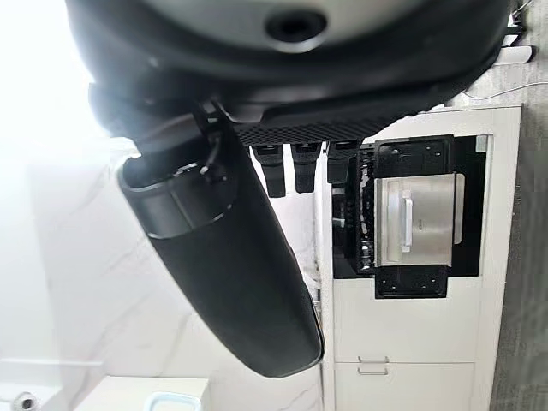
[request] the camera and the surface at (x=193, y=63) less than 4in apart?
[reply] Yep.
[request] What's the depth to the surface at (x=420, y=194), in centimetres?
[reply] ~78.8cm.
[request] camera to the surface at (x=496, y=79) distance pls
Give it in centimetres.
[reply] ~106.1cm.
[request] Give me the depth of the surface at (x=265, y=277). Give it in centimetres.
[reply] ~7.3cm.
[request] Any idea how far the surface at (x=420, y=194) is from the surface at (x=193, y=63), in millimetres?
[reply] ~874mm.
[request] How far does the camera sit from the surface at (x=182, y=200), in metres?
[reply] ~0.058m.
